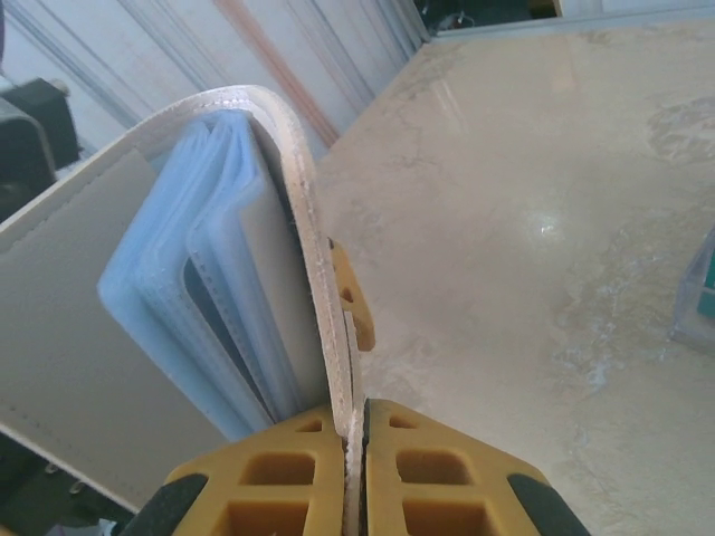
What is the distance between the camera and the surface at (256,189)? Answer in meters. 0.076 m
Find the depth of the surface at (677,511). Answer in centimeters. 24.9 cm
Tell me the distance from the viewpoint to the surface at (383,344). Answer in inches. 17.1 in
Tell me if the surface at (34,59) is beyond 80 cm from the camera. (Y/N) N
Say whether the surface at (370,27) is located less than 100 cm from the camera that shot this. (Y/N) Y
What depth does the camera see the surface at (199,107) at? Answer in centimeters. 10.0 cm
